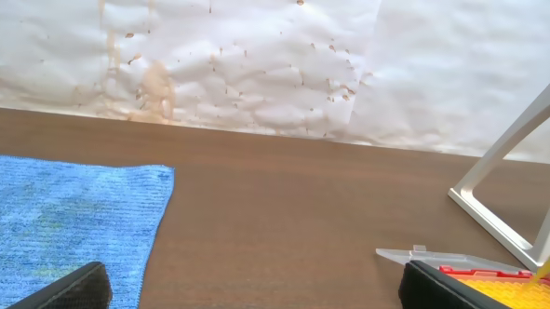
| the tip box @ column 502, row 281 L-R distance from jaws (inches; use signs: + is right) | 8.7 |
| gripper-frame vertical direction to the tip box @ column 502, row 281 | down |
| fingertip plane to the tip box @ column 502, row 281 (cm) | 14.0 |
